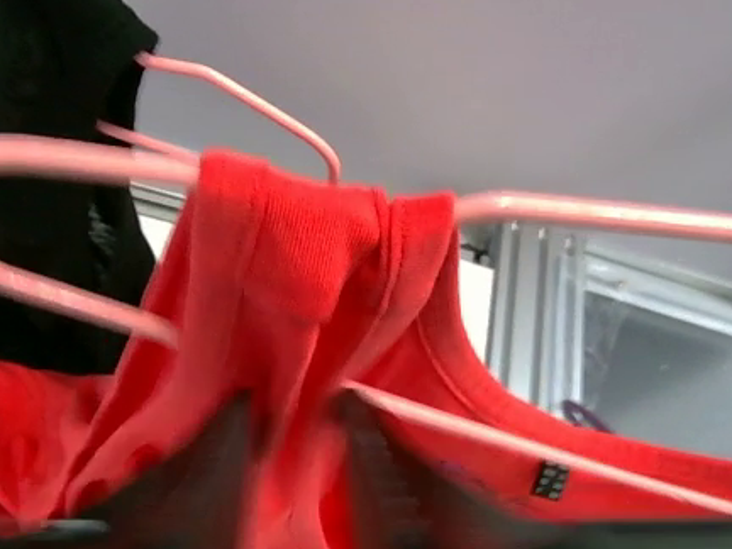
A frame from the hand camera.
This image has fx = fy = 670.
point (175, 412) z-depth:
15.2cm
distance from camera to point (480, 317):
63.3cm
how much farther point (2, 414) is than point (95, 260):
8.4cm
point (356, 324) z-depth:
13.6cm
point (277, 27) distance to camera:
53.4cm
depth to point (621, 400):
62.2cm
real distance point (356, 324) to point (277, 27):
45.2cm
